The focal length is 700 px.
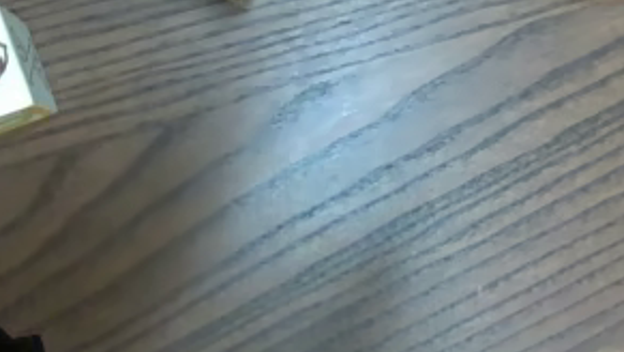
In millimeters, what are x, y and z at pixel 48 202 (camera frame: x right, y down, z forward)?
(-83, 8, 227)

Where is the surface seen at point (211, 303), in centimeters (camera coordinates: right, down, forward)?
(-3.2, 4.1, 23.2)

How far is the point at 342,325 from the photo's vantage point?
0.237 m

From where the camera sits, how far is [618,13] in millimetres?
248

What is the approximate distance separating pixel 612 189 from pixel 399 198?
3.13 inches

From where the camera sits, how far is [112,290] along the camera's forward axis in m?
0.229

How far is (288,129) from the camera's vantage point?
0.235 metres

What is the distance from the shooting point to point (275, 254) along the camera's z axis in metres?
0.234

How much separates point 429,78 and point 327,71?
36mm

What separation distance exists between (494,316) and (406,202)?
0.050 metres

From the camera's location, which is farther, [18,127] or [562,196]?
[562,196]

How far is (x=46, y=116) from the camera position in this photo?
227 mm

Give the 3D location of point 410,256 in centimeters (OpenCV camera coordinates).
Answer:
(3.4, 2.7, 23.9)

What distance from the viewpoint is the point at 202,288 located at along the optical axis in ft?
0.761

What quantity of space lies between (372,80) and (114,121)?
0.086 metres

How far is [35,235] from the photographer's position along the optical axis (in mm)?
226

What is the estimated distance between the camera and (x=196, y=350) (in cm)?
23.2

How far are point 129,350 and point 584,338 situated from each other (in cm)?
15.5
